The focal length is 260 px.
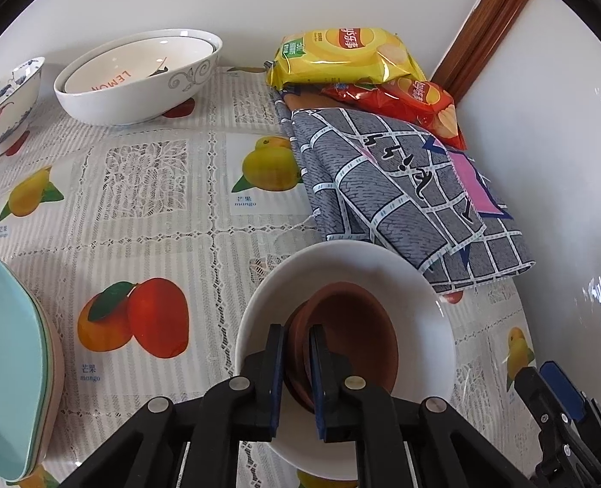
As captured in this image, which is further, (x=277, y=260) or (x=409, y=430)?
(x=277, y=260)

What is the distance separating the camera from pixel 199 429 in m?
0.052

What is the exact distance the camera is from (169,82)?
0.585ft

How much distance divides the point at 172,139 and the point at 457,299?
0.311 meters

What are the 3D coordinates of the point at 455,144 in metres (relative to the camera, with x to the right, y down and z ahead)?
(0.204, -0.136, 0.290)

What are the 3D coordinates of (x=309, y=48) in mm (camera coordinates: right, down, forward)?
(11, -237, 255)

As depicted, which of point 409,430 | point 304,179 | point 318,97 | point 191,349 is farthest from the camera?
point 318,97

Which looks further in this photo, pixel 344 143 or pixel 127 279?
pixel 344 143

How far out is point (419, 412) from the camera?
0.201 feet

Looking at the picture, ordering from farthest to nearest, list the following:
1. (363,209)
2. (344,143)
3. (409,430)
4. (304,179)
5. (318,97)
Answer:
(318,97) → (304,179) → (344,143) → (363,209) → (409,430)

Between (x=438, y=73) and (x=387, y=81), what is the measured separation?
29.3 cm

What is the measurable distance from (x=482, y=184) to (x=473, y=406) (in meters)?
0.253

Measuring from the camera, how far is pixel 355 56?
24.7 centimetres

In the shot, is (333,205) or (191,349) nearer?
(191,349)

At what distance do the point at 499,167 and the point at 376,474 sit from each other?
524mm

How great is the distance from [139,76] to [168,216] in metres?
0.242

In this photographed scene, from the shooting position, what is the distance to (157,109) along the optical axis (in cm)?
20.3

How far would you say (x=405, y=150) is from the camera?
0.773 feet

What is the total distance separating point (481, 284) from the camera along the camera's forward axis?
0.786 ft

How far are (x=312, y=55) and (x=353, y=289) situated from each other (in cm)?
27.5

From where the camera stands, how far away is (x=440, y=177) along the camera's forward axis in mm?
248

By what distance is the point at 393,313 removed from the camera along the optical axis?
5.89 inches

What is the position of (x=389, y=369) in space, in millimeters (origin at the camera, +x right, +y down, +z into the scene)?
(48, 66, 124)
